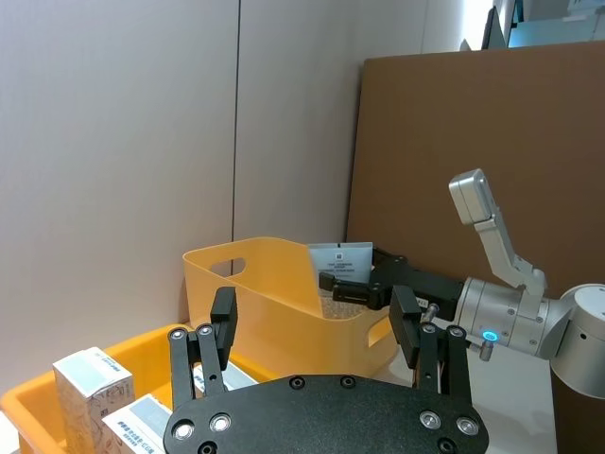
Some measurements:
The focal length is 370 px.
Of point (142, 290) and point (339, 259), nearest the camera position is point (339, 259).
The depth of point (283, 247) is 67.2 centimetres.
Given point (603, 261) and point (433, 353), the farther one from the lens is point (603, 261).
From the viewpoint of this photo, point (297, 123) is 75.4 centimetres away.
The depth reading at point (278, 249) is 67.8 centimetres.
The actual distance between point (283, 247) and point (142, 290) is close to 25.1 centimetres.
